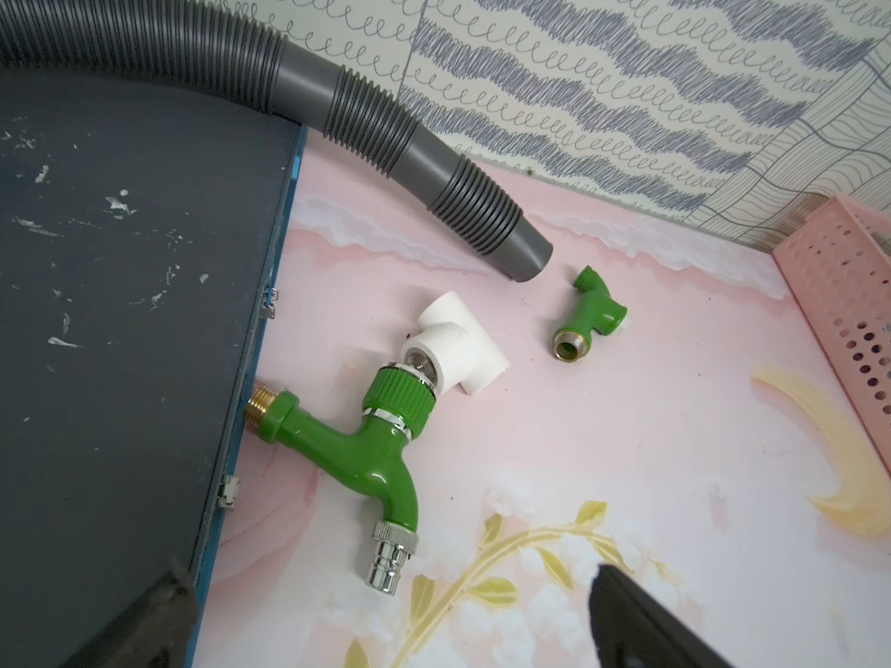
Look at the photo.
Query: how far till the fingertips are even with the green fitting @ (597, 314)
In mm, please. Digits only.
Result: 256
Query: If the end effector travels 200 mm straight along where it's pointed, does it stop short of the green tap @ (361, 459)?
Result: No
Query: aligned with the green tap @ (361, 459) within 30 mm?
Result: No
